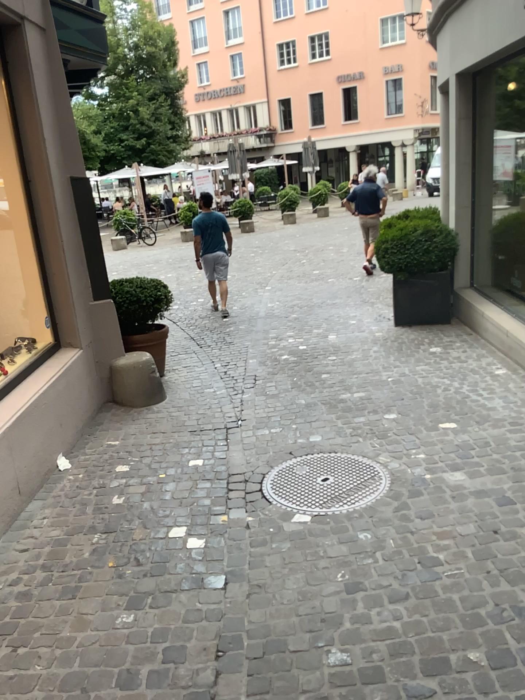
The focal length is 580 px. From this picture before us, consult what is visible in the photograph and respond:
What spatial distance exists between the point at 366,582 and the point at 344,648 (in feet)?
1.25

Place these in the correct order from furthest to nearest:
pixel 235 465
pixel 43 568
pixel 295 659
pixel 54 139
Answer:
pixel 54 139 → pixel 235 465 → pixel 43 568 → pixel 295 659

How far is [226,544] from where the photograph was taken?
282cm

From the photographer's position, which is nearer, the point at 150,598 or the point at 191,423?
the point at 150,598

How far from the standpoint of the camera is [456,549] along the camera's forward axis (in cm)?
253

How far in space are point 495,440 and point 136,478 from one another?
221cm

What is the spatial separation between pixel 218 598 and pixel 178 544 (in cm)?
47

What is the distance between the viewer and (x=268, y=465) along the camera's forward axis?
3.61m

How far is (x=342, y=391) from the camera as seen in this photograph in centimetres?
468

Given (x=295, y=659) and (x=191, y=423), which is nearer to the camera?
(x=295, y=659)

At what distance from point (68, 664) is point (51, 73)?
12.7 feet

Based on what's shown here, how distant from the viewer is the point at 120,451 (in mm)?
3945

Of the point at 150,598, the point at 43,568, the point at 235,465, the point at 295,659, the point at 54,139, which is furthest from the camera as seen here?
the point at 54,139

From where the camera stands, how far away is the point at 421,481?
3172 mm

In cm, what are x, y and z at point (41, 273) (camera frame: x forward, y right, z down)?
(446, -170, -53)

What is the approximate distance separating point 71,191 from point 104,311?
3.27 ft

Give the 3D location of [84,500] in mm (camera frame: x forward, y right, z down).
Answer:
(3303, -1008, 903)

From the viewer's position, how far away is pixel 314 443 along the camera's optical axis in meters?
3.84

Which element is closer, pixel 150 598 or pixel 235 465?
pixel 150 598

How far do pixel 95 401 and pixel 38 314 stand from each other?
842 millimetres

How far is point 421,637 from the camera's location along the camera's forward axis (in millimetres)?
2078

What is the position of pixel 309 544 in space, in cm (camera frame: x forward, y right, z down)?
(275, 23, 96)

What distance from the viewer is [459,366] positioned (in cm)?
486
